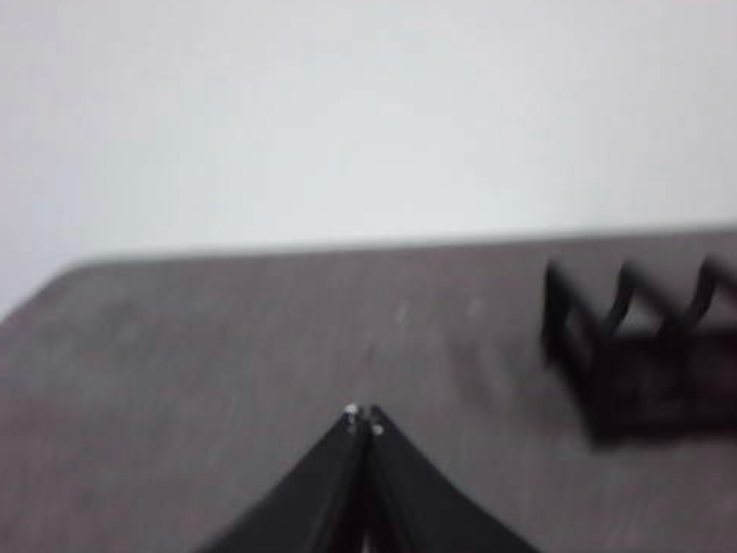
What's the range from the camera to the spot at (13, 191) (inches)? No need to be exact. around 30 in
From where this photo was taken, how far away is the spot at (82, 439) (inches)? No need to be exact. around 18 in
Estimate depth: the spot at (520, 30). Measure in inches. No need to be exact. around 28 in
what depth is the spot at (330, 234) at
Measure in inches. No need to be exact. around 31 in
